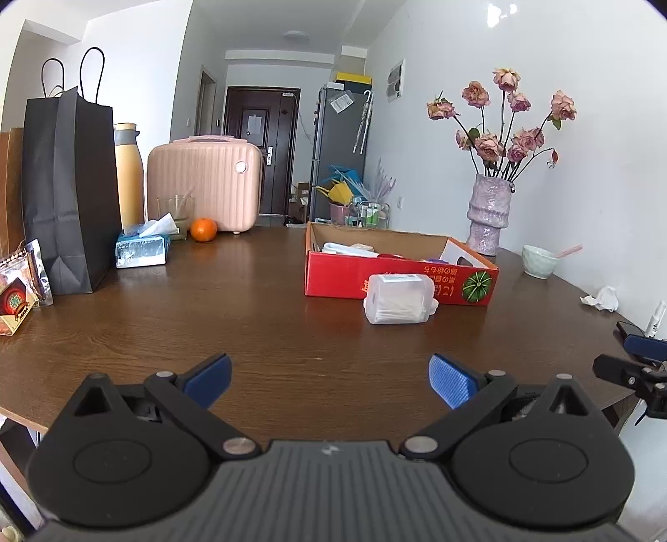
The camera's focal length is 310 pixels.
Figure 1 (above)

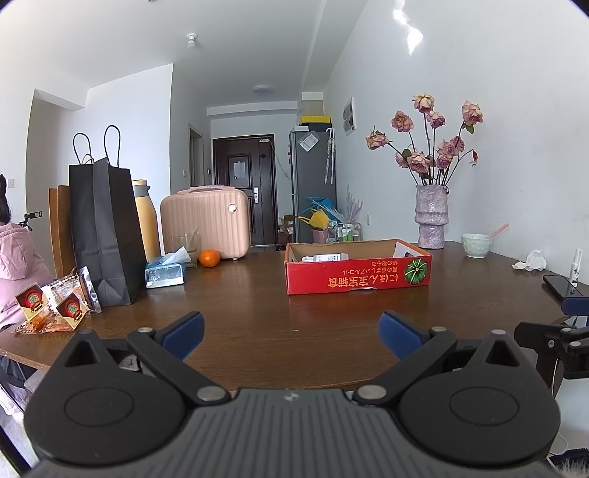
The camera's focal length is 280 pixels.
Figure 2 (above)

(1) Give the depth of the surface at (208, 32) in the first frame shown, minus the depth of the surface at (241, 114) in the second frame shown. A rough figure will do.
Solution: -2058 mm
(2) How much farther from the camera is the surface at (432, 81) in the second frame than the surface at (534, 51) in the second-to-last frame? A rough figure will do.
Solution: 319 mm
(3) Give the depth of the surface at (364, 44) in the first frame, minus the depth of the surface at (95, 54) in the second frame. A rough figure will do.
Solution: 1198 mm
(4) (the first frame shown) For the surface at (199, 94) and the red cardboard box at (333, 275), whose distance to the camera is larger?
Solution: The surface at (199, 94)
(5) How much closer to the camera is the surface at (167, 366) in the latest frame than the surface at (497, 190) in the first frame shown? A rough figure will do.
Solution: 711 mm
